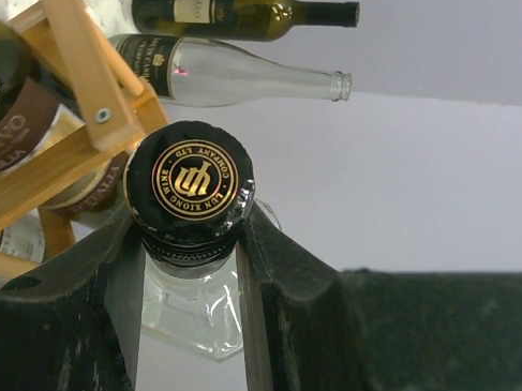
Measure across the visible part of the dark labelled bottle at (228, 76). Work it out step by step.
True size ~ 6.8 cm
Edge pixels: (227, 104), (231, 45)
Size in the image = sqrt((231 - 227)**2 + (104 - 45)**2) = 59 px
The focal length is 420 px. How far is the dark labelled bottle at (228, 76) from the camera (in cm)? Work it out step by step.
Depth = focal length * true size / size in the image = 420 * 6.8 / 59 = 48.4 cm
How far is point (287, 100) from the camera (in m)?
0.673
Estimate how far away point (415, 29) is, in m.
0.561
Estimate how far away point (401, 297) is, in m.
0.033
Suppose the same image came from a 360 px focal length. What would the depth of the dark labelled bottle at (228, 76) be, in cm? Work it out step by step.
Depth = focal length * true size / size in the image = 360 * 6.8 / 59 = 41.5 cm
